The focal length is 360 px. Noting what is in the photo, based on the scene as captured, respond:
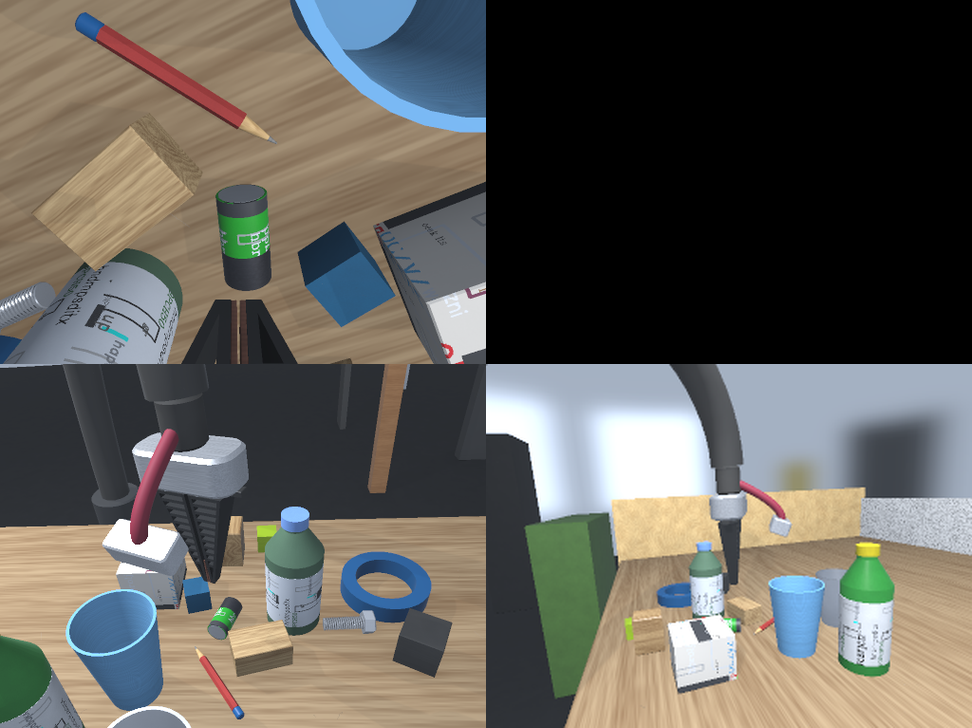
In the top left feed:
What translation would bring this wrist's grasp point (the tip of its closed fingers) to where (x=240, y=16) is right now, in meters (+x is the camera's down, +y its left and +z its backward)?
(-0.117, 0.000, -0.056)

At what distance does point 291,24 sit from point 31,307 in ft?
0.666

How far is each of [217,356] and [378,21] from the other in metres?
0.152

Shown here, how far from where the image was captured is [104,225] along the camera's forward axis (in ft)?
0.546

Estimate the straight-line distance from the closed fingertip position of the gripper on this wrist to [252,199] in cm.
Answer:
7.1

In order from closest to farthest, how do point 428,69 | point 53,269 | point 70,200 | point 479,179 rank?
point 428,69
point 70,200
point 479,179
point 53,269

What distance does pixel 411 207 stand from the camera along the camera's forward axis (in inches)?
7.69

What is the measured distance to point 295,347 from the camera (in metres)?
0.231

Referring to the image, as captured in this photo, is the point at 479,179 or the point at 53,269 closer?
the point at 479,179

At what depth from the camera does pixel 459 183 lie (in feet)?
0.623

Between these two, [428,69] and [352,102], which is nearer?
[428,69]

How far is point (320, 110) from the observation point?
0.178m

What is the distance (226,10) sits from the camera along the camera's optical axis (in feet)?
0.537

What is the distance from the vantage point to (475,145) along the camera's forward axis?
0.183 m

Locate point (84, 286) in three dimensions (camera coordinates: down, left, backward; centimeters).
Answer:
(5.1, 7.7, -17.5)

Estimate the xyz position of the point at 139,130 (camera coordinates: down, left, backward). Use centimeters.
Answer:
(-2.3, 4.5, -15.6)

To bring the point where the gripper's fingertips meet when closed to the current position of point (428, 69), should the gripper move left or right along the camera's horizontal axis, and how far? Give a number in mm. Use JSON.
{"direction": "right", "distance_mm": 59}

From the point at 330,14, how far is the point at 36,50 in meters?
0.139

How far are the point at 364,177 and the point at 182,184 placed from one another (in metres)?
0.097

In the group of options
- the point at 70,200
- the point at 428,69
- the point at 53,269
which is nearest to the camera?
the point at 428,69

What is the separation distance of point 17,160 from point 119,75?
0.074m

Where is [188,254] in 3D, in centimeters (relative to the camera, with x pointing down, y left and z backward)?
(4.2, 3.2, -20.9)

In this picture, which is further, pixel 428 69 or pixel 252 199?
pixel 252 199

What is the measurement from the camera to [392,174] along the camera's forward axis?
189 millimetres

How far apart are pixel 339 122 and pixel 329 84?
0.020m

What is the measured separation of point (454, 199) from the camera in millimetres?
187
